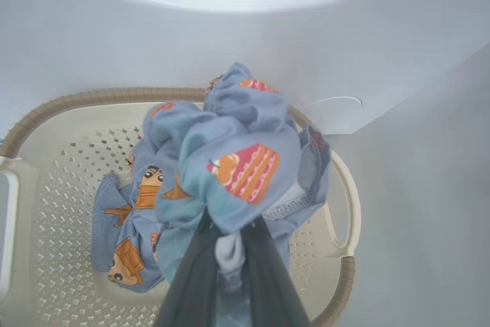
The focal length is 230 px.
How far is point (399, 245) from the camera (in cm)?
36.2
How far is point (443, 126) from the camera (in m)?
0.486
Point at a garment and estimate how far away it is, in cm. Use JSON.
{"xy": [126, 227], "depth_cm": 22.6}
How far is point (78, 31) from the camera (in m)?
0.140
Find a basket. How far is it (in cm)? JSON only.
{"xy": [68, 144], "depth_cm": 20.9}
